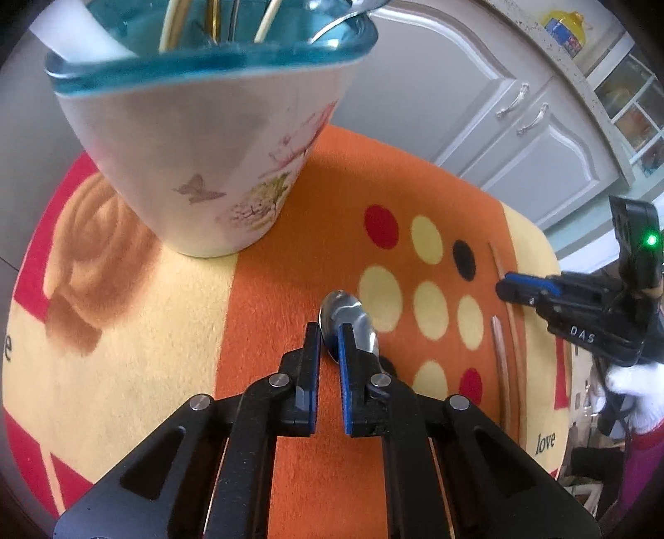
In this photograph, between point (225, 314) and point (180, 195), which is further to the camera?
point (225, 314)

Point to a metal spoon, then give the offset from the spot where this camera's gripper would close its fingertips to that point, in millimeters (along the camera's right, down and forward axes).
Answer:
(339, 307), offset (6, -16, 0)

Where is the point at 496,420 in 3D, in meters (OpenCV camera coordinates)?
(0.136, 0.121, 0.147)

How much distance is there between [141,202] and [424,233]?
184 millimetres

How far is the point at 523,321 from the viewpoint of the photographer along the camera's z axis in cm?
19.4

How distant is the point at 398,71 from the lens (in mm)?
337

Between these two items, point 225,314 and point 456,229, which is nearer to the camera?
point 225,314

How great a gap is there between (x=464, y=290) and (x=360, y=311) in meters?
0.099

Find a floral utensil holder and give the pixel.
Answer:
[199,137]

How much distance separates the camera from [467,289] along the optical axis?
0.182 m

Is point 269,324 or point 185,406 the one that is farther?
point 269,324

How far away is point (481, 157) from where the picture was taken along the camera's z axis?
473 millimetres

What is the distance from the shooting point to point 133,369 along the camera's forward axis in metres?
0.098

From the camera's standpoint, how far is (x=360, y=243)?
0.166m

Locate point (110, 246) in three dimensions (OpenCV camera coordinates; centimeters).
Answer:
(-13.4, -1.5, 11.4)

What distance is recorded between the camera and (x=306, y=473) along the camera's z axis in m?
0.104

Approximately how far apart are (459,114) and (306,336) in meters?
0.518

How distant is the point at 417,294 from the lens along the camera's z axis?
0.541 feet

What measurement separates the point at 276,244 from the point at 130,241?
93mm
